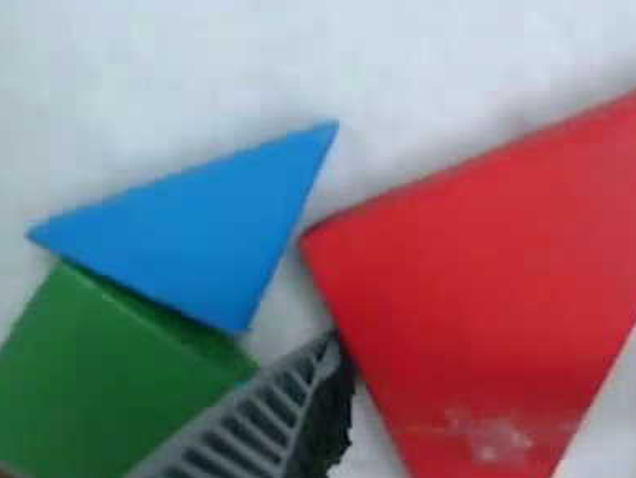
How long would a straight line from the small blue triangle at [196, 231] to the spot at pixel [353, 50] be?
~3.5 centimeters
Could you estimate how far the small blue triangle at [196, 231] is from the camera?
Around 11.1 centimeters.
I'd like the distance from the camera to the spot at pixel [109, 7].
Its depth is about 10.8 centimeters.
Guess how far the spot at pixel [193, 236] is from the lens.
Estimated at 11.1 centimeters.
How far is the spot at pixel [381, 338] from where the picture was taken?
That's 11.1 centimeters.
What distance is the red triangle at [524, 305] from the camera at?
Around 10.8 centimeters.
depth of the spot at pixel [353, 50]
The camera is 10.6 centimeters from the spot at pixel [353, 50].
